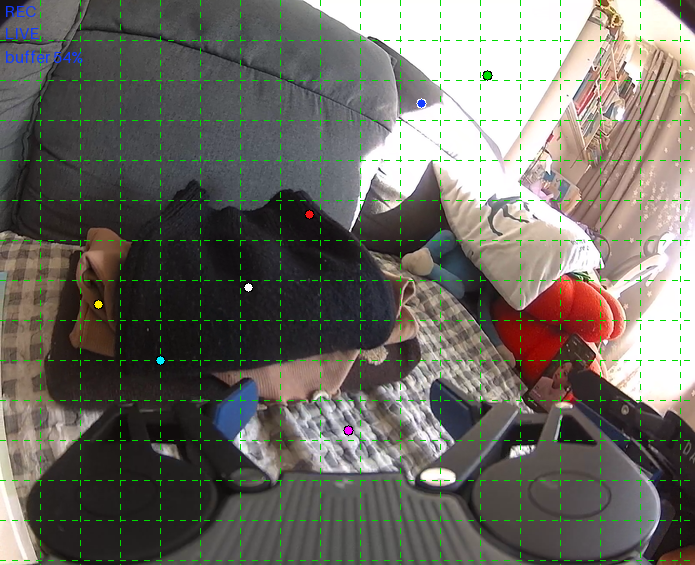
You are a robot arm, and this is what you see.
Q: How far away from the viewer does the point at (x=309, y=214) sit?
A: Around 31.1cm
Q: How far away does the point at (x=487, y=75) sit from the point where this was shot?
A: Around 79.5cm
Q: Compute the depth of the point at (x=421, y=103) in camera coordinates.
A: Around 59.6cm
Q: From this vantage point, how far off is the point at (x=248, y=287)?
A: Around 21.2cm
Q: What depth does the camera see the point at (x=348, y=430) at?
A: Around 32.0cm
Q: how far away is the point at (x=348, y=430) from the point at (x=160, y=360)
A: Around 20.9cm
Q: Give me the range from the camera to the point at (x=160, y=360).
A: Around 17.7cm
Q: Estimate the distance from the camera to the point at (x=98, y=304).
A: Around 18.5cm
